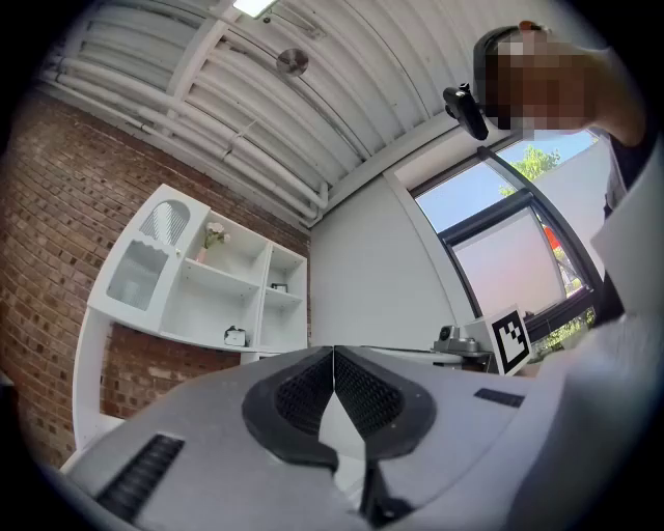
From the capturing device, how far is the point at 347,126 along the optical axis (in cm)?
124.6

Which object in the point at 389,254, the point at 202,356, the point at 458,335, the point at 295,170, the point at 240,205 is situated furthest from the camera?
the point at 295,170

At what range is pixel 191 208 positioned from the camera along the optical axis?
63.0cm

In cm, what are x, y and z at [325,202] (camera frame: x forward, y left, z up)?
(154.0, 7.4, 64.5)

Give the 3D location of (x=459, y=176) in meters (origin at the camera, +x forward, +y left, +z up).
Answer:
(1.204, -1.284, 0.901)

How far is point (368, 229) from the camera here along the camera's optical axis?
132.7cm

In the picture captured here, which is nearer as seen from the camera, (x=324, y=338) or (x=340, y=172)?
(x=324, y=338)

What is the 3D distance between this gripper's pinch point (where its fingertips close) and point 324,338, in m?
1.227

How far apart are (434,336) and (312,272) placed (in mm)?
1227

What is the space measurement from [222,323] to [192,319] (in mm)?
169

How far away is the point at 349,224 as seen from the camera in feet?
5.018

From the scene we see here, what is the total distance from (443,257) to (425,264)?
11.6cm

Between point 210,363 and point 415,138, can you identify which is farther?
point 415,138

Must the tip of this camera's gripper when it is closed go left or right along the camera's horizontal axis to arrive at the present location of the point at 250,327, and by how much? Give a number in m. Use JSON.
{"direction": "left", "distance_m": 0.432}

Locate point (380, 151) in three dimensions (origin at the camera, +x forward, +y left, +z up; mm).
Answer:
(1456, -523, 1246)

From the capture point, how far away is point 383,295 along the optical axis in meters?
1.011

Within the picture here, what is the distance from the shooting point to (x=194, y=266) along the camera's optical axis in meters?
0.592

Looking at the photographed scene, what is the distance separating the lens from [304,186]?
4.446 ft

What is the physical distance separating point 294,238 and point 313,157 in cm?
92.6

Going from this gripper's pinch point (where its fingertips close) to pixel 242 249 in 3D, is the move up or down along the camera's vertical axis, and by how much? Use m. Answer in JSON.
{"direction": "up", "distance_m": 0.165}

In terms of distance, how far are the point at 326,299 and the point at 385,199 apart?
105.2 centimetres

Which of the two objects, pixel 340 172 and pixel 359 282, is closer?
pixel 359 282

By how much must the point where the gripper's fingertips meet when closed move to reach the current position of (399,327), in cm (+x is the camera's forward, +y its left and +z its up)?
(74.5, -39.4, -31.6)

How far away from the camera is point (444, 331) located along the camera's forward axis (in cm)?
15.8

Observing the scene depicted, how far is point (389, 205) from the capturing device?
4.178 ft

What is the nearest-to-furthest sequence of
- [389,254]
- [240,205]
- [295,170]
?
[389,254] → [240,205] → [295,170]

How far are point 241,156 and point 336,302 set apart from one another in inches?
59.49
